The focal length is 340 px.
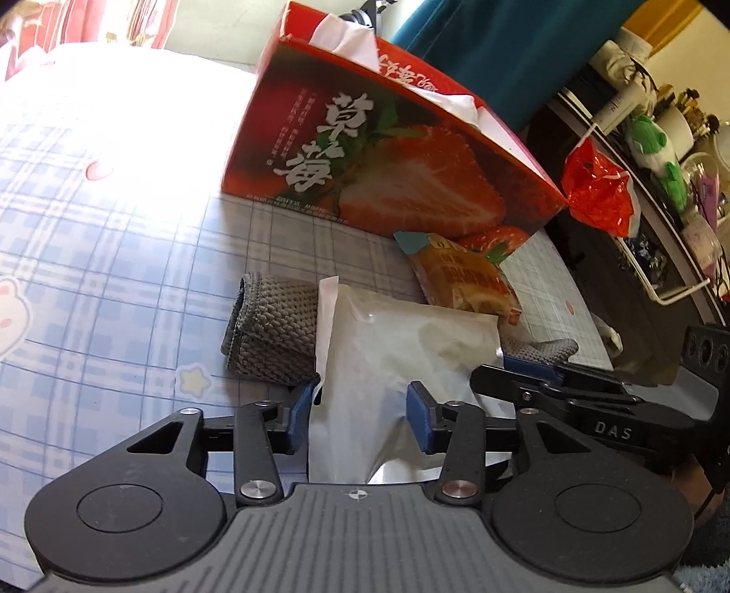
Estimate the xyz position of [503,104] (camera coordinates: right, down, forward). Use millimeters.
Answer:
(260, -365, 492)

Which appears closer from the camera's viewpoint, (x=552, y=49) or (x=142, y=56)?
(x=142, y=56)

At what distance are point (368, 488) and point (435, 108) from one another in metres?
0.23

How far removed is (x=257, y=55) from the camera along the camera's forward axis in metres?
1.52

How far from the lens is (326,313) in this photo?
0.16 meters

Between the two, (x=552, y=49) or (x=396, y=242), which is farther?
(x=552, y=49)

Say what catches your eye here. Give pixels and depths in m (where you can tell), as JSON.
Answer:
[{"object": "grey knitted cloth", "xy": [273, 329], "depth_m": 0.159}, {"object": "green plush toy", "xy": [652, 151]}, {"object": "white plastic pouch", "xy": [402, 337], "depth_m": 0.174}, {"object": "checked tablecloth", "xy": [114, 273], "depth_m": 0.161}, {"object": "red plastic bag", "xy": [593, 192], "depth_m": 0.436}, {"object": "yellow cake packet", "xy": [461, 283], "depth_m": 0.255}]

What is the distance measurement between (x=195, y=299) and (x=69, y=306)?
7.9 centimetres

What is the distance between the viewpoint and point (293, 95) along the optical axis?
179 mm

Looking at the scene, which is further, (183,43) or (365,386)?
(183,43)

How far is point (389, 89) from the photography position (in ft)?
0.61

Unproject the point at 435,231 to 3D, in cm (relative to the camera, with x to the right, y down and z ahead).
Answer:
(7.2, -7.1, 30.8)

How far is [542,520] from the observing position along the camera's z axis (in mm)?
46

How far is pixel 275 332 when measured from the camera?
0.525 ft

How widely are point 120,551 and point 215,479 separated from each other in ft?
0.38

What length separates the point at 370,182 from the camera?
0.819 ft

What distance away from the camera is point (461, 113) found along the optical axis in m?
0.34

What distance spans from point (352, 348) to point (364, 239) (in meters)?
0.15
